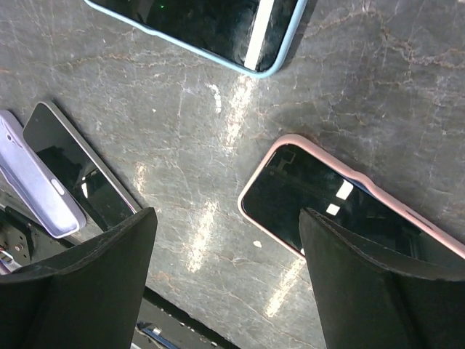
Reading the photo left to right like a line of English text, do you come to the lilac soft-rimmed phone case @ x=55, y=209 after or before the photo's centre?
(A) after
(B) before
(B) before
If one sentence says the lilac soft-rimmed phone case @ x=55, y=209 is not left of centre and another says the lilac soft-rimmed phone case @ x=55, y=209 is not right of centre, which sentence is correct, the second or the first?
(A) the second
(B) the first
(A) the second
